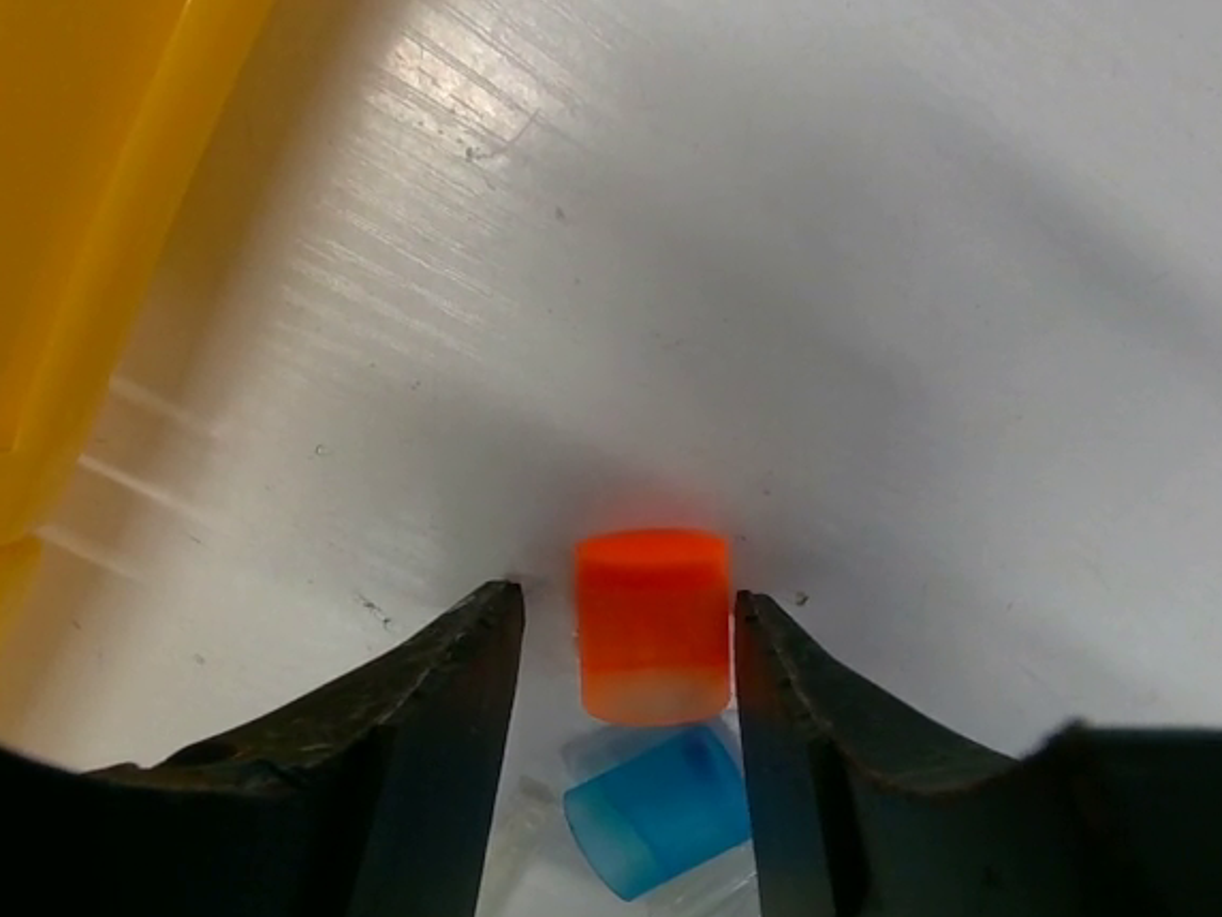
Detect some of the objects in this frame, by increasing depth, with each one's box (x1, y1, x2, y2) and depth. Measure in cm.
1. blue plastic cap: [564, 725, 750, 900]; 15.9 cm
2. clear plastic tube: [560, 712, 741, 782]; 16.5 cm

